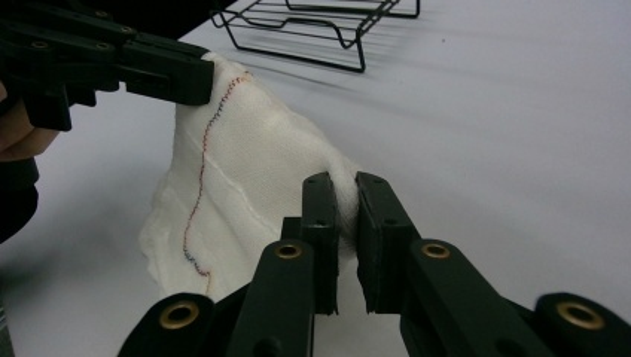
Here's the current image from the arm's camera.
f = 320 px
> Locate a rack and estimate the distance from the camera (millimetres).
(320, 23), 388 mm
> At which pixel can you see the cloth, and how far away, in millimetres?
(246, 170), 136 mm
